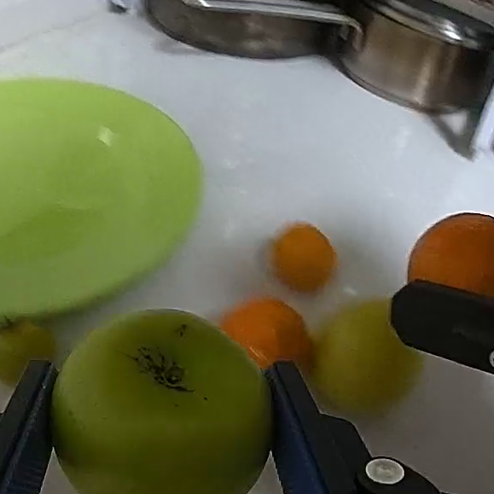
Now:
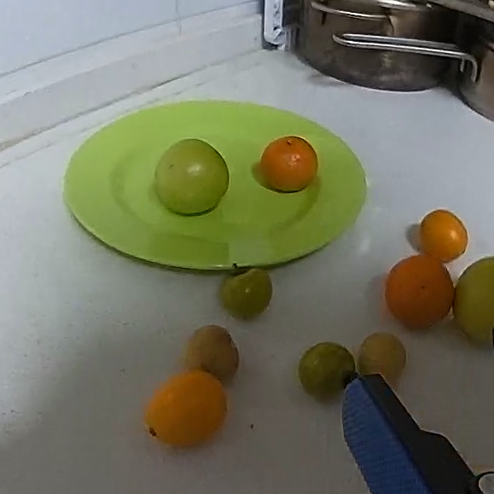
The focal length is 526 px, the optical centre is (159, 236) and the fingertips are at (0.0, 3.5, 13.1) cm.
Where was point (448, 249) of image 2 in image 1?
[307, 281]
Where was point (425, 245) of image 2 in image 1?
[278, 271]
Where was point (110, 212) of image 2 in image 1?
out of view
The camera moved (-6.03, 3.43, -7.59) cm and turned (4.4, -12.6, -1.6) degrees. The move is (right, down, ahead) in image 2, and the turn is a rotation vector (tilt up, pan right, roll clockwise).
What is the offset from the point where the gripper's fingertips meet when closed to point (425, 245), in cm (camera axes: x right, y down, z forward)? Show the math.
Match in image 1: (278, 271)
Lens distortion: large, but it has little effect on this depth
Corrected for the turn = (278, 271) rotated by (-4.4, 12.6, 1.6) degrees = (408, 322)
Parallax in y = 322 - 245 = 77 px
Pixels from centre = 322 - 236 = 86 px
Depth = (focal length * move down - pixels from centre * move ahead) / parallax = (526 * 3.43 - 86 * (-7.59)) / 77 = (1804.18 - (-652.74)) / 77 = 2456.92 / 77 = 31.9 cm
Right of the camera ≈ 17.8 cm
Down from the camera ≈ 0.6 cm
From the fingertips = (right, down, depth) - fingertips = (17.8, 0.6, 31.9) - (0.0, 3.5, 13.1) = (17.8, -2.9, 18.8) cm
Is that point where the fingertips would close? no
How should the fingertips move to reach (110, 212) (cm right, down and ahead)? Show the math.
Match in image 1: out of view, so can't triangulate
Depth ≈ 35.7 cm
Right of the camera = (x - centre x) * depth / focal length = (110 - 159) * 35.7 / 526 = -3.3 cm
Down from the camera = (y - centre y) * depth / focal length = (212 - 236) * 35.7 / 526 = -1.6 cm
From the fingertips = (right, down, depth) - fingertips = (-3.3, -1.6, 35.7) - (0.0, 3.5, 13.1) = (-3.3, -5.1, 22.6) cm
Is that point where the fingertips would close? no
